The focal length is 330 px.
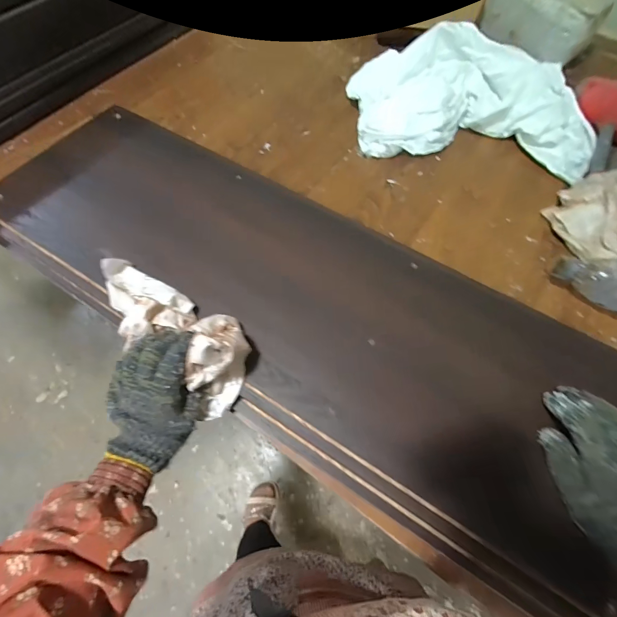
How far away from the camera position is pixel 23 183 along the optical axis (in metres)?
0.494

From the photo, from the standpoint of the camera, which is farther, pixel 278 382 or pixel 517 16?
pixel 517 16

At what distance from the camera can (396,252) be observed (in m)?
0.453

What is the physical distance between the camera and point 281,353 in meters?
0.390

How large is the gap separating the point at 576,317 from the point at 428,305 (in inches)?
7.98

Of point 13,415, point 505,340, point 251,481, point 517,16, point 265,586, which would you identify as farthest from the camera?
point 13,415

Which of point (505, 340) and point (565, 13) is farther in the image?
point (565, 13)

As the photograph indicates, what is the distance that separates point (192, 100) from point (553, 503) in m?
0.825

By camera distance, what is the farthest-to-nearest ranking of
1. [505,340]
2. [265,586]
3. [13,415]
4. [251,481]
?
[13,415], [251,481], [265,586], [505,340]

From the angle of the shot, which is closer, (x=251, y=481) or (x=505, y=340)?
(x=505, y=340)

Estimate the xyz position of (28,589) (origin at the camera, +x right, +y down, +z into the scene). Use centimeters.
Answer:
(-18.8, 18.9, 22.0)

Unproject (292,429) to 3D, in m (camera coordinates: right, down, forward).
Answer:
(-0.017, 0.132, 0.354)

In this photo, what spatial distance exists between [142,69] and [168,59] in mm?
66

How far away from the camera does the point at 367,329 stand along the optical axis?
0.430m

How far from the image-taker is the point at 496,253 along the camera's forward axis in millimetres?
484

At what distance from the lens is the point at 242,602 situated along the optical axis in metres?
0.414

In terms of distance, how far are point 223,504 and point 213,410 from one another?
0.907m

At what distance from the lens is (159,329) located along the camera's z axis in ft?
1.225

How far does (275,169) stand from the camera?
543 mm

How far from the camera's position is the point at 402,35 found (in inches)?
27.72

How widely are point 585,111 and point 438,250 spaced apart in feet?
1.233

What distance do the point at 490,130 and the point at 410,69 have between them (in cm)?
18.2

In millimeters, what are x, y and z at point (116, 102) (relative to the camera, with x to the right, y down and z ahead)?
(-365, -390, 619)
